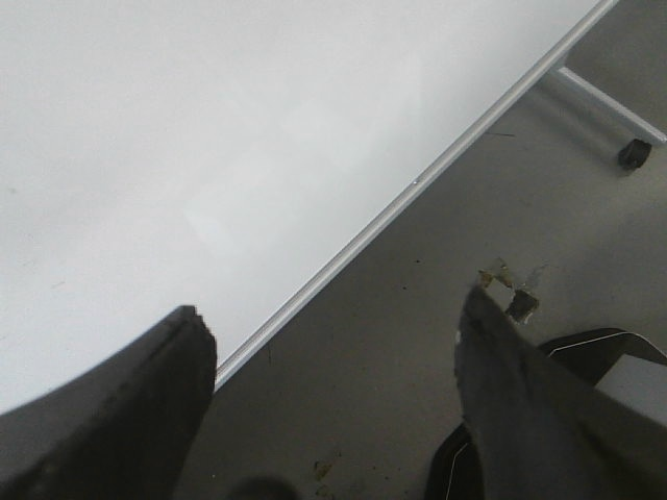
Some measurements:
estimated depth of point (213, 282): 39.8 cm
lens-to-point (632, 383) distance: 77.0 cm
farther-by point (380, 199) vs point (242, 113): 11.4 cm
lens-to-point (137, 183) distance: 33.2 cm
